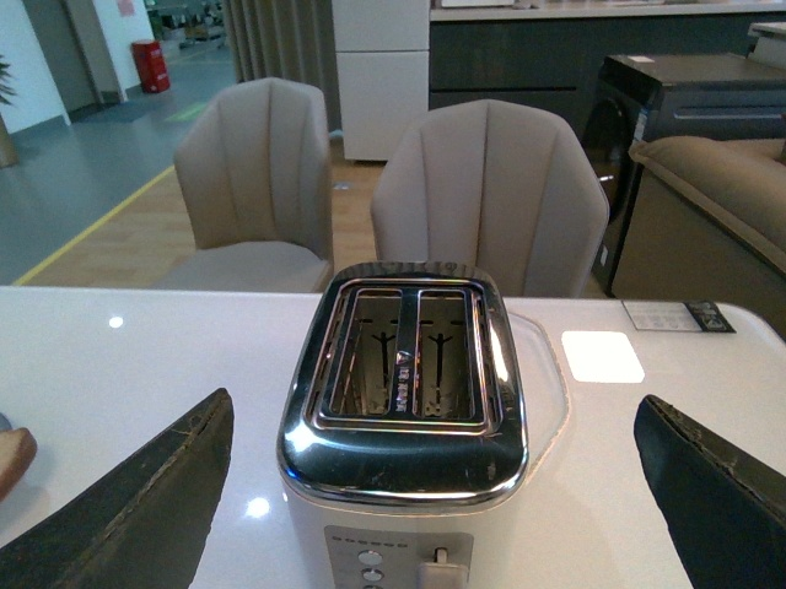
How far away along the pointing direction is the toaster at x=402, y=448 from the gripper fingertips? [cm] 12.4cm.
